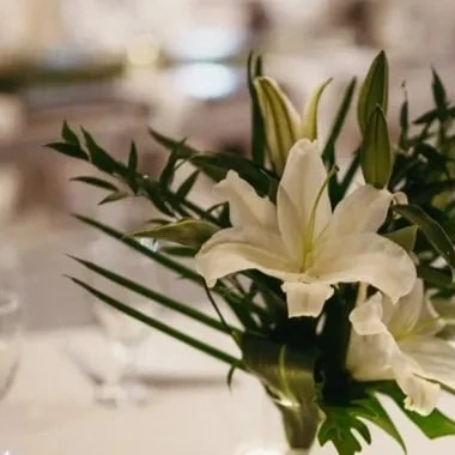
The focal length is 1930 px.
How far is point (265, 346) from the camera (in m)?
1.545
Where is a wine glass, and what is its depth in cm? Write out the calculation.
Pixel: (121, 322)
Opposite edges: (122, 405), (123, 246)
Apparent size = sqrt((123 - 122)**2 + (405 - 246)**2) = 159 px
Real size ~ 17.9 cm
Distance from the camera = focal length * real size / apparent size = 1930 * 17.9 / 159 = 217.3 cm
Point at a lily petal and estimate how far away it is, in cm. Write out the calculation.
Pixel: (303, 199)
Opposite edges: (299, 261), (307, 140)
Apparent size = sqrt((307 - 299)**2 + (261 - 140)**2) = 121 px
Real size ~ 9.4 cm
Distance from the camera = focal length * real size / apparent size = 1930 * 9.4 / 121 = 149.9 cm
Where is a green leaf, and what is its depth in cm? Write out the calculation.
Pixel: (161, 326)
Opposite edges: (70, 278), (242, 366)
Apparent size = sqrt((242 - 70)**2 + (366 - 278)**2) = 193 px
Real size ~ 16.4 cm
Distance from the camera = focal length * real size / apparent size = 1930 * 16.4 / 193 = 164.0 cm
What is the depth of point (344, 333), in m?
1.565
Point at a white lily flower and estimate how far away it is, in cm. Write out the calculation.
Pixel: (308, 237)
Opposite edges: (219, 230), (408, 256)
Apparent size = sqrt((408 - 219)**2 + (256 - 230)**2) = 191 px
Real size ~ 14.8 cm
Distance from the camera = focal length * real size / apparent size = 1930 * 14.8 / 191 = 149.5 cm
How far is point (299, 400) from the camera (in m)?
1.547
